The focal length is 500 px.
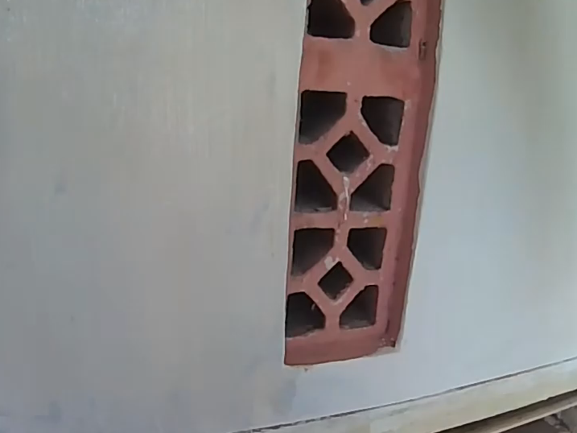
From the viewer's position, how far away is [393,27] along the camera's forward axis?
0.37 m

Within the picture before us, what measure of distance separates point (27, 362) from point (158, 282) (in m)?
0.12

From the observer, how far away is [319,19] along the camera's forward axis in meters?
0.34

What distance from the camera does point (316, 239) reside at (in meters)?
0.39

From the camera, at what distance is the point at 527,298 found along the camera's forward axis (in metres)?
0.45

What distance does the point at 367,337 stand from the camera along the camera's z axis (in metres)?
0.43

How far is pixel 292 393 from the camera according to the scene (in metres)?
0.39

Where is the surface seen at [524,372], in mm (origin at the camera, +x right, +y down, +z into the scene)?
(265, 166, 490)

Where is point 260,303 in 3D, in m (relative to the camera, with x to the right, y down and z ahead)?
(-0.020, 0.063, 0.357)

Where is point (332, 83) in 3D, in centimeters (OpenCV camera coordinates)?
(3.0, -9.9, 35.5)

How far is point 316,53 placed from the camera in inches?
13.67

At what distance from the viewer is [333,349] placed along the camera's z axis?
41.2cm

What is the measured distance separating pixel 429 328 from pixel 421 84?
21.0 cm

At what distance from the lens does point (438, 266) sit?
40.2 centimetres
